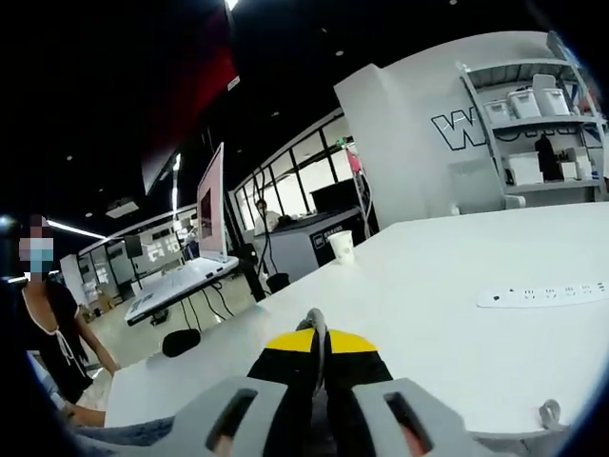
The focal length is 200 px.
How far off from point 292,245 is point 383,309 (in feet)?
6.57

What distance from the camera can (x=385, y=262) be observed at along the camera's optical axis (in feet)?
1.61

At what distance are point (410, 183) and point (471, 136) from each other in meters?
1.01

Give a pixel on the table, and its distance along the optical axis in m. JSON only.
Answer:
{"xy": [447, 267], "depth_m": 0.345}

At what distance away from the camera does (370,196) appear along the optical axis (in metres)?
2.46

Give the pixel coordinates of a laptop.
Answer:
(186,276)

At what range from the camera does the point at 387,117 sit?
6.518 ft

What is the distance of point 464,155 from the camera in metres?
1.70

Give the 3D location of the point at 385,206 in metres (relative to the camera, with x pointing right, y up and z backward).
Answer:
(0.882, 0.410, -2.434)

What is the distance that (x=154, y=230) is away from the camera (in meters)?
4.04

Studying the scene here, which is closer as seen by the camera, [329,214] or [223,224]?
[223,224]

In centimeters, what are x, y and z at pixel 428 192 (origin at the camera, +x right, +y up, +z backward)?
(130.9, 53.1, -204.2)

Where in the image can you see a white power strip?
(542,295)

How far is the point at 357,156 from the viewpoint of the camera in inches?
96.37

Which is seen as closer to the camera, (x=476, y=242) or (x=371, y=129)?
(x=476, y=242)

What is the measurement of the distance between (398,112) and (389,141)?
15.35 inches

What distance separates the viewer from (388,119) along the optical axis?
199.3 cm

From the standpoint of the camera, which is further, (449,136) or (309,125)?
(309,125)

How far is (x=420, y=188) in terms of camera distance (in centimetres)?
208.3

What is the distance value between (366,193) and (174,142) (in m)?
2.37

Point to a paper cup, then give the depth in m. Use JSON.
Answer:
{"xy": [341, 246], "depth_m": 0.566}
